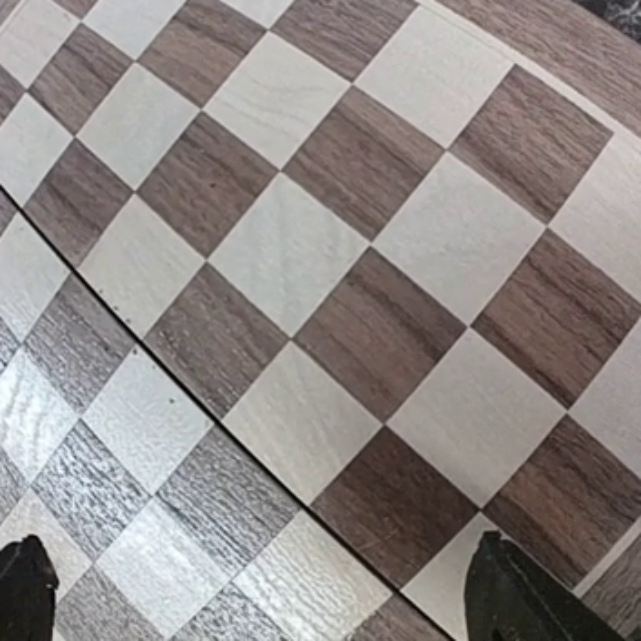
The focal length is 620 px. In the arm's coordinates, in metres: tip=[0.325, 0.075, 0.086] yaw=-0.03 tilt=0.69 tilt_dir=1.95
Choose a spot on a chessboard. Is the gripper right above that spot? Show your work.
Chessboard: pixel (287, 246)
Going straight down, the gripper lands at: (326, 517)
Error right in the picture: about -0.009 m
Error up in the picture: about 0.067 m
Picture right, in the arm's axes = (cos(yaw), sin(yaw)) = (cos(-0.03), sin(-0.03)) = (1.000, -0.030)
Picture up, in the arm's axes = (-sin(yaw), cos(yaw)) = (0.030, 1.000)
Move = error right * picture right + error up * picture up = -0.009 * (1.000, -0.030) + 0.067 * (0.030, 1.000) = (-0.007, 0.067) m
Target = tip + move = (0.325, 0.075) + (-0.007, 0.067) = (0.318, 0.142) m
Length of the move = sqrt((-0.007)^2 + 0.067^2) = 0.067 m
Lined up (within 0.02 m)? 0.067 >= 0.02, so no
